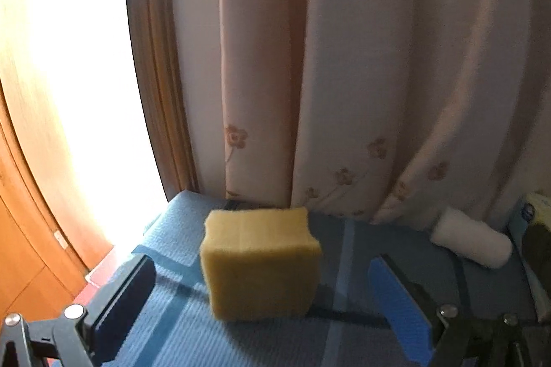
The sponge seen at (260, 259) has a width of 6 cm.
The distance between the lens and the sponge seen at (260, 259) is 13 cm.
